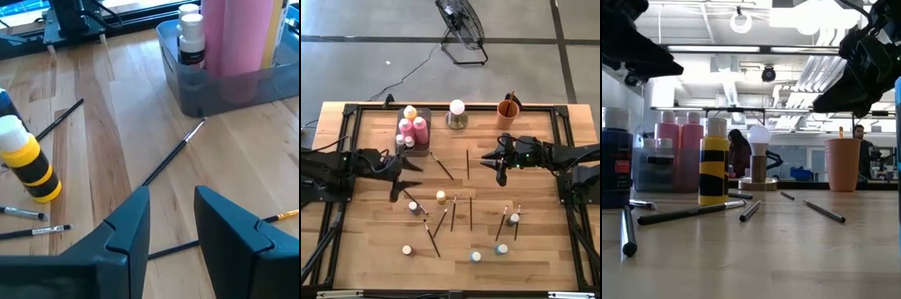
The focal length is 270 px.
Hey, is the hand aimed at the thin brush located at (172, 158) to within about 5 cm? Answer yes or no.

no

